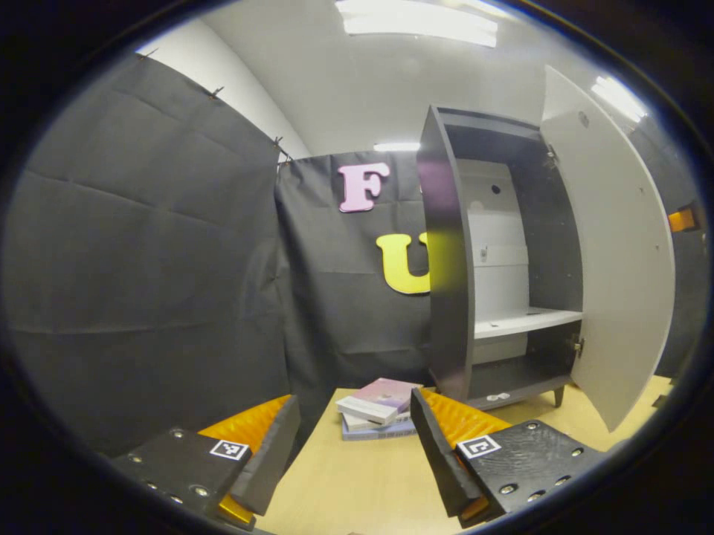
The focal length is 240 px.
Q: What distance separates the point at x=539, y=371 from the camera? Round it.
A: 50 centimeters
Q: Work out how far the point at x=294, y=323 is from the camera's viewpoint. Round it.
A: 108 centimeters
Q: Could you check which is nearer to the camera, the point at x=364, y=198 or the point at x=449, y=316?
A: the point at x=449, y=316
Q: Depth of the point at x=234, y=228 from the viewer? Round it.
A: 90 centimeters
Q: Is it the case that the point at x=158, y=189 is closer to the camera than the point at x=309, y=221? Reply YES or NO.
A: YES
